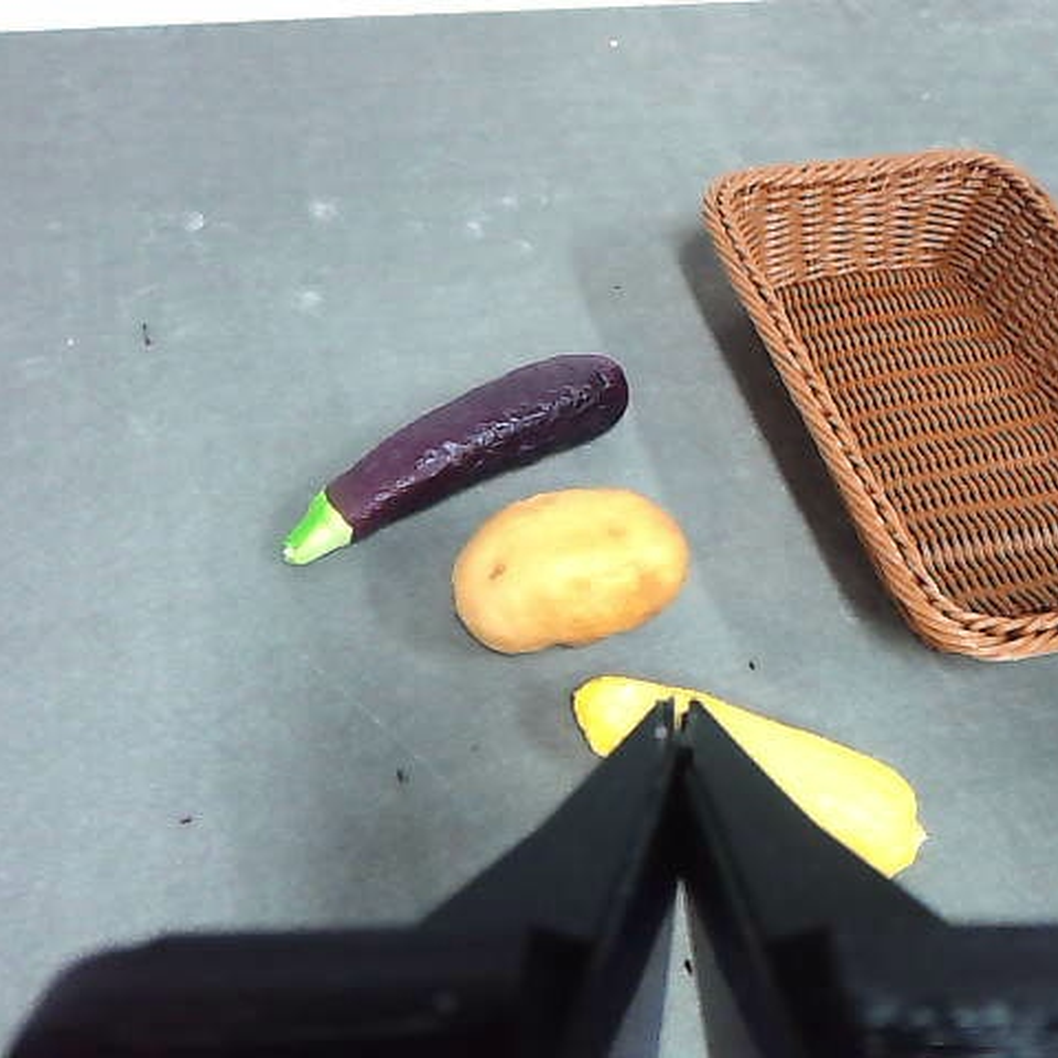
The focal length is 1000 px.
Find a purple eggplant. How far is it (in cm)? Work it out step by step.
Position in the image: (468, 448)
Endpoints: (302, 514), (623, 374)
Apparent span = √((623 - 302)² + (514 - 374)²) = 350 px
Physical span ≈ 15.8 cm
Distance = focal length × physical span / apparent span = 1000 × 15.8 / 350 = 45.1 cm
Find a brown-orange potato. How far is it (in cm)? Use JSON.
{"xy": [569, 569], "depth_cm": 37.9}
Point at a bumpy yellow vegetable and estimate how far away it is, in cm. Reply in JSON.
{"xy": [805, 776], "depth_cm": 35.2}
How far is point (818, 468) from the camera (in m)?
0.50
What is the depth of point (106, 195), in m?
0.55
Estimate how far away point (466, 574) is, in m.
0.39
